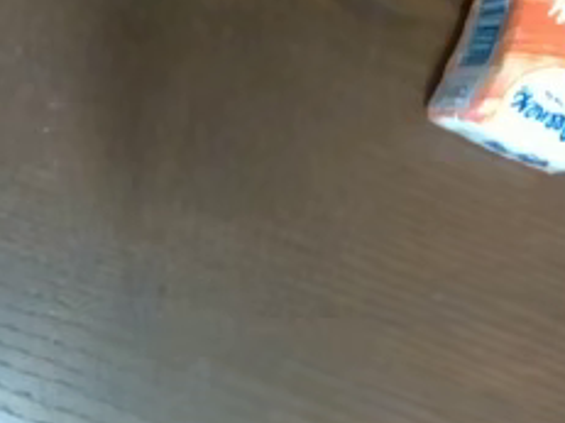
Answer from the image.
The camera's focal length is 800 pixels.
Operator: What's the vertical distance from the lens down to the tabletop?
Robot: 27 cm
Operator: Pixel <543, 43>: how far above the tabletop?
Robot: 3 cm
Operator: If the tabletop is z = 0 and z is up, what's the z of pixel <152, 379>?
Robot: 0 cm
